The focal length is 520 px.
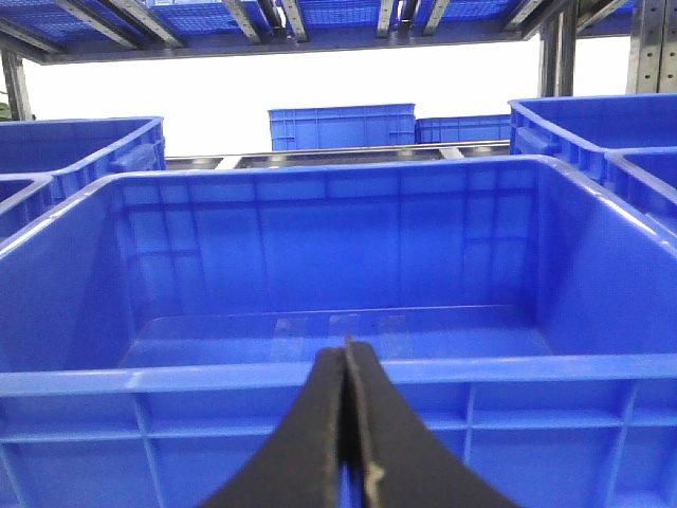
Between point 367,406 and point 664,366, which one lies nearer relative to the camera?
point 367,406

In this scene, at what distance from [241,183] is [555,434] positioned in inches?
14.16

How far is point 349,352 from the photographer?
10.8cm

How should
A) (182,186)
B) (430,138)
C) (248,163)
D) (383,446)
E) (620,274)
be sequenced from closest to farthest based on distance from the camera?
(383,446)
(620,274)
(182,186)
(248,163)
(430,138)

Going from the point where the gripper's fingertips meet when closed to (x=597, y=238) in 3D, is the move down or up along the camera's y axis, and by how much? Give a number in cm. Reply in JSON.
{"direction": "up", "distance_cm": 3.4}

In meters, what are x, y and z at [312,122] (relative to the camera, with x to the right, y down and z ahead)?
(-0.067, -0.354, 1.544)

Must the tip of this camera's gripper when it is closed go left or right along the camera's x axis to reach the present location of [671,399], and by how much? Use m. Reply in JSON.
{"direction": "right", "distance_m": 0.136}

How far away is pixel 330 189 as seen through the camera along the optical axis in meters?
0.50

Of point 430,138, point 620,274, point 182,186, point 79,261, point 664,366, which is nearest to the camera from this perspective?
point 664,366

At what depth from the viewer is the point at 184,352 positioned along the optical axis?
1.658 ft

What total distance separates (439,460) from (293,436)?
21 mm

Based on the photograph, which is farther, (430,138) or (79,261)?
(430,138)

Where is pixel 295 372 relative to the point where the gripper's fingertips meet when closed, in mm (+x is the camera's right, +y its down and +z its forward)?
(-19, 21, 97)

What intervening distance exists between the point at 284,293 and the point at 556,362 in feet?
1.20

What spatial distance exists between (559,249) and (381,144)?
1.14 meters

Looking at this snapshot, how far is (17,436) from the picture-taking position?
0.22 metres

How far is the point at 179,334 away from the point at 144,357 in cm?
4.2

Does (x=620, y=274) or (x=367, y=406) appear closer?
(x=367, y=406)

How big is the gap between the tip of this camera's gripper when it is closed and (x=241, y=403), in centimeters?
11.7

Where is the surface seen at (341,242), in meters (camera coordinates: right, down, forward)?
(0.006, 0.001, 0.525)

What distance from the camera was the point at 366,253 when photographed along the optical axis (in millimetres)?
530

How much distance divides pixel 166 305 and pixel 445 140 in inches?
59.59

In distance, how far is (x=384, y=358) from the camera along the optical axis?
48.2 centimetres

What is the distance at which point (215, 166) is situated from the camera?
3.791ft

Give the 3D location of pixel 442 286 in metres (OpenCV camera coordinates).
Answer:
(0.112, 0.046, 0.545)

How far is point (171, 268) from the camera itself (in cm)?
53.9

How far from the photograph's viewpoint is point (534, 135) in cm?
67.0
